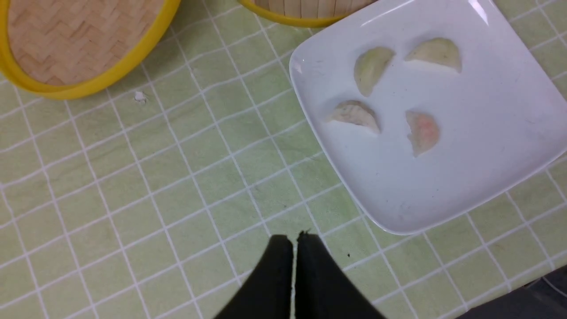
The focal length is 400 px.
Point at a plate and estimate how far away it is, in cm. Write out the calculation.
Pixel: (443, 190)
Edges: (329, 159), (525, 46)
Apparent span = √((525 − 329)² + (159 − 46)²) = 226 px
True span ≈ 23.6 cm
Distance from the camera = focal length × true span / apparent span = 400 × 23.6 / 226 = 41.8 cm
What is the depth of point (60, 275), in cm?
41.3
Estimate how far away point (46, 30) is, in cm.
45.9
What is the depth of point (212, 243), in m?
0.411
